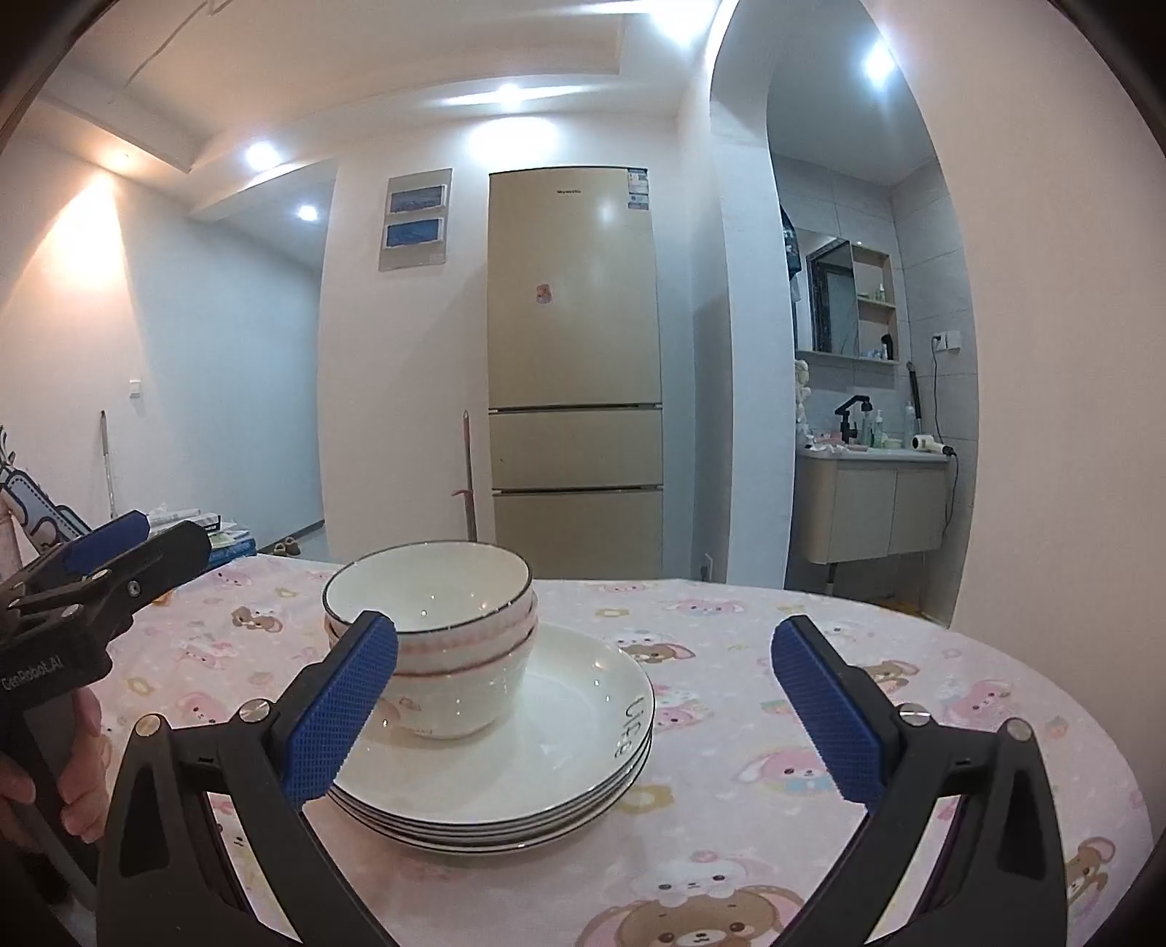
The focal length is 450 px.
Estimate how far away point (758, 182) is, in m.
1.261
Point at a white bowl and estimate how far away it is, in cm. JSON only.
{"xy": [463, 701], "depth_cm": 19.4}
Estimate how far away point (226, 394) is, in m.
2.337
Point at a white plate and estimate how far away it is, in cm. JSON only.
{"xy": [581, 718], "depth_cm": 25.6}
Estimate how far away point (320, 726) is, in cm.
6.6
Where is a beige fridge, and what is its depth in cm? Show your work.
Position in the image: (573, 323)
Edge pixels: (489, 375), (659, 371)
Size in pixels = √((659 - 489)² + (375 - 371)²) = 170 px
True size ≈ 50.9 cm
Depth = focal length × true size / size in pixels = 450 × 50.9 / 170 = 134.7 cm
